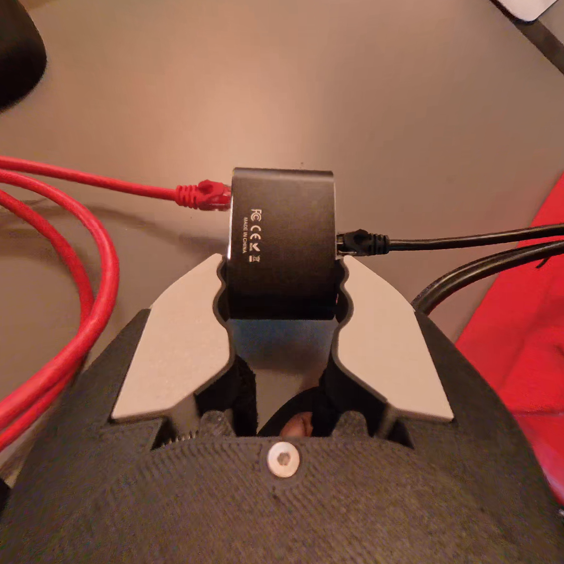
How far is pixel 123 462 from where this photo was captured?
0.05 metres

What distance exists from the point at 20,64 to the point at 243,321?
19.3 centimetres

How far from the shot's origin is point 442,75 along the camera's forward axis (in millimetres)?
245

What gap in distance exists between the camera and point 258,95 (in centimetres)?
19.4

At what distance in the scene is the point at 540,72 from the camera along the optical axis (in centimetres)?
28.2

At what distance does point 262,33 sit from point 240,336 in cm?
23.4

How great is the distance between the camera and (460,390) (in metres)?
0.07

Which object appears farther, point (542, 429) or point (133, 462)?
point (542, 429)

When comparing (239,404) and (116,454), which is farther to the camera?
(239,404)

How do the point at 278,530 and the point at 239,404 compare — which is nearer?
the point at 278,530

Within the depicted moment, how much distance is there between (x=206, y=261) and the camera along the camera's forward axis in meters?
0.12

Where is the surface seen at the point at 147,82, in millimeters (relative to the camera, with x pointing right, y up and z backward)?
(-89, 133, -175)

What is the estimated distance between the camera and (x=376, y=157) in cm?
20.6

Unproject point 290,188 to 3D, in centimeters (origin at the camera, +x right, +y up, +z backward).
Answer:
(0.4, 4.4, -12.4)

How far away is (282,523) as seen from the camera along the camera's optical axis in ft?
0.14

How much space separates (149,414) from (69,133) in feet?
0.59

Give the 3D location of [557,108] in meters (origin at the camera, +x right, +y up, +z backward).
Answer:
(0.290, 0.183, -0.274)

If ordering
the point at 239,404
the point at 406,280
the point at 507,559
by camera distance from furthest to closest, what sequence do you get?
the point at 406,280 > the point at 239,404 > the point at 507,559

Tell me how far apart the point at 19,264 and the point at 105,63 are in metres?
0.14

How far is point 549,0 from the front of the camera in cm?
31.4

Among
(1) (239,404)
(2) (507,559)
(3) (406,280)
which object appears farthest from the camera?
(3) (406,280)

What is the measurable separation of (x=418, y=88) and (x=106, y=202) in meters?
0.27

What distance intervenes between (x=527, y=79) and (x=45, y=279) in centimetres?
45.6
